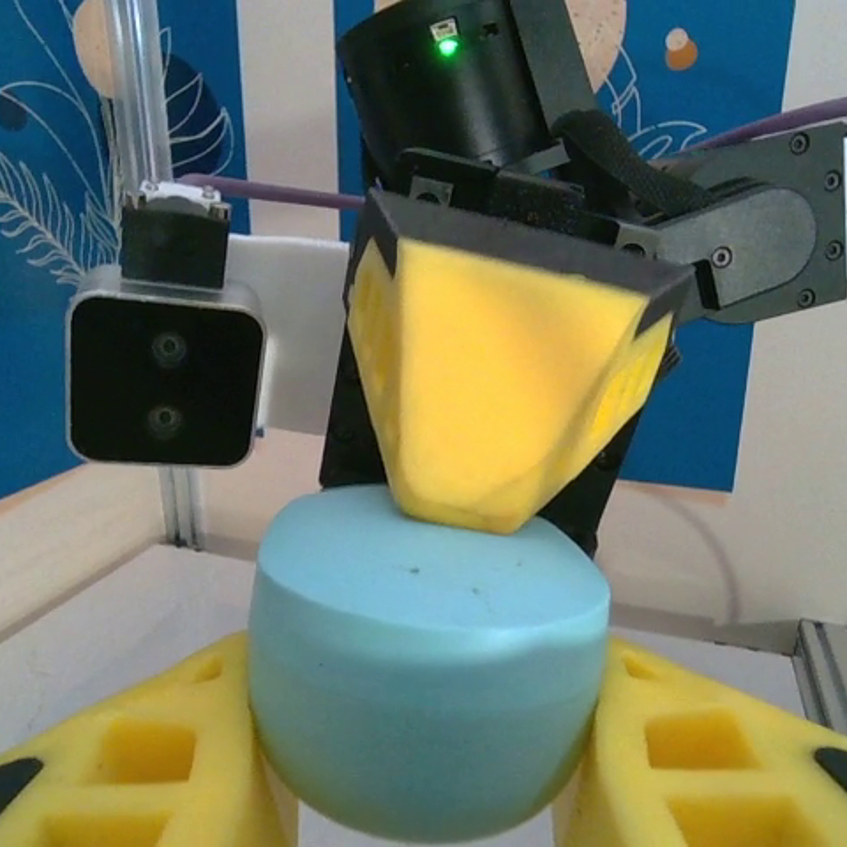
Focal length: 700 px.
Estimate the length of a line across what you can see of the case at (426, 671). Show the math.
Actual span ≈ 3.5 cm
Opposite edges: (249, 633), (592, 707)
Span in the image = sqrt((592 - 249)^2 + (707 - 633)^2) = 351 px
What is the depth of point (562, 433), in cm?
8.3
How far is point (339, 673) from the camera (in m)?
0.062
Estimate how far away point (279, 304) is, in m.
0.170
